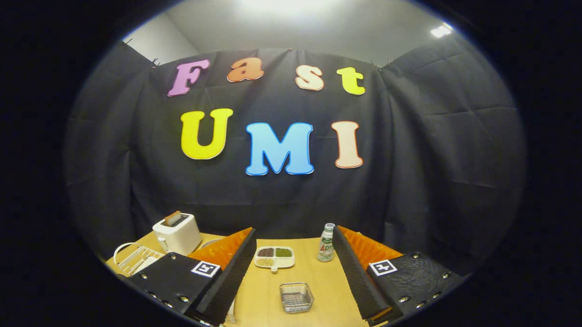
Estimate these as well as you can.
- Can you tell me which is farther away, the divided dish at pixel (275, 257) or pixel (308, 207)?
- pixel (308, 207)
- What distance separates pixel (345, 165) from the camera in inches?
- about 32.8in
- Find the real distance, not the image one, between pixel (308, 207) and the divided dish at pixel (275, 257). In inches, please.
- about 14.5in
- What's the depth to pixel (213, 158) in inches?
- about 29.6in
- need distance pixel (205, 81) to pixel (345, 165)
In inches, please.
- about 40.3in
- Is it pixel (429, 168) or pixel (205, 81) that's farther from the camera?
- pixel (205, 81)
